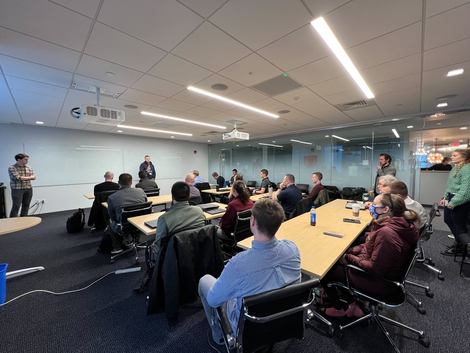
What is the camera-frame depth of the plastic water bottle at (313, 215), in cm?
234.1
